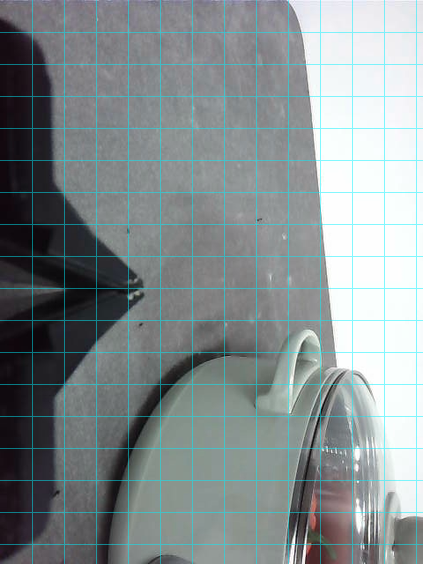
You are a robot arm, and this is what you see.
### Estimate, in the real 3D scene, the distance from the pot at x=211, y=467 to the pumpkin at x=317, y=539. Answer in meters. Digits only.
0.128

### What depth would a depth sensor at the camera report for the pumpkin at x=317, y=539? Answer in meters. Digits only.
0.298

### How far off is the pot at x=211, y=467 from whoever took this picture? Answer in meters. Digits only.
0.239

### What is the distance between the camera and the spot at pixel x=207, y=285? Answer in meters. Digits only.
0.400

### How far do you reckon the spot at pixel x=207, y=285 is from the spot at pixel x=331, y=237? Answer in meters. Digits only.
0.454

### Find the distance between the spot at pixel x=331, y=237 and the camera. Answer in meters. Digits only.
0.775

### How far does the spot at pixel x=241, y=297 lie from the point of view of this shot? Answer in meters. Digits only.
0.461

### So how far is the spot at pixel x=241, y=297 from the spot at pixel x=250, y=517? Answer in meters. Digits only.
0.272

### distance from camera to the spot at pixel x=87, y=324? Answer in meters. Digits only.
0.091

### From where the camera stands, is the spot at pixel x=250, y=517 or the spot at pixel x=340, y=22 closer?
spot at pixel x=250, y=517

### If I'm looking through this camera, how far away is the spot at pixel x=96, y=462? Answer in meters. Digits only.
0.269

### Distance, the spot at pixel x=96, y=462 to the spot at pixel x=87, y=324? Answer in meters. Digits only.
0.214

